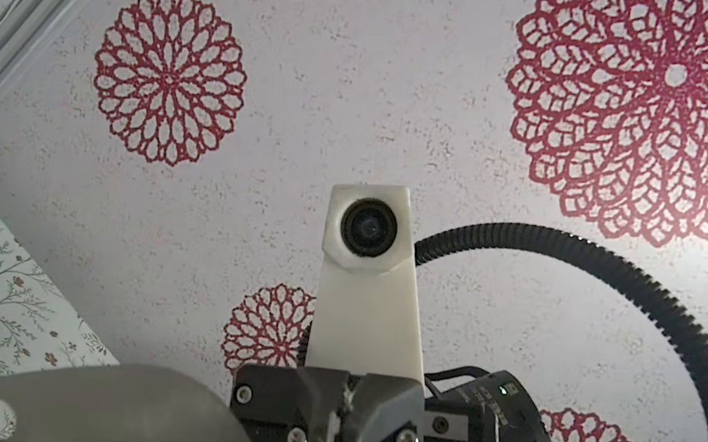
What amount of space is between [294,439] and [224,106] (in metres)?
0.562

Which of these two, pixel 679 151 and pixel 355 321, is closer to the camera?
pixel 355 321

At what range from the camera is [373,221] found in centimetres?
21.1

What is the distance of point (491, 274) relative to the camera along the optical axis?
0.704m

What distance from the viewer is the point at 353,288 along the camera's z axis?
20.5 cm

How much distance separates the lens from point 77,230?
0.668 meters

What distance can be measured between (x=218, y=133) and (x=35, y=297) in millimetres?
301

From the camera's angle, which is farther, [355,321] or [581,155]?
[581,155]

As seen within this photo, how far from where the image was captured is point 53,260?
0.668m

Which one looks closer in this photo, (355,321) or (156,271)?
(355,321)

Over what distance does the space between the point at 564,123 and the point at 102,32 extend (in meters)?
0.606

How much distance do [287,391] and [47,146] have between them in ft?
2.088

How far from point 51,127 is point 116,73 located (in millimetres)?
117

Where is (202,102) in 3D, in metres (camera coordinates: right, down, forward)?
(-0.207, -0.147, 0.666)

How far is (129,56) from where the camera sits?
0.655m

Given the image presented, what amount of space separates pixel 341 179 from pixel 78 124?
367 millimetres

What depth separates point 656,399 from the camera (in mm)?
729

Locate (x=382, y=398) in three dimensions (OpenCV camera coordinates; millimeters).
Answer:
(7, 51, 153)

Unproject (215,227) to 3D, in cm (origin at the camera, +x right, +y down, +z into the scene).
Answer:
(-19.7, 0.8, 68.0)

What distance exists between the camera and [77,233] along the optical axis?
0.668 m

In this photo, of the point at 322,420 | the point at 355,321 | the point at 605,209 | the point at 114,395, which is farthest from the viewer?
the point at 605,209

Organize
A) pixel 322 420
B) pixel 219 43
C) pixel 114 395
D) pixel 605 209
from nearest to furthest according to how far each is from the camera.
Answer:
1. pixel 114 395
2. pixel 322 420
3. pixel 219 43
4. pixel 605 209

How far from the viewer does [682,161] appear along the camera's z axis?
70.2 cm
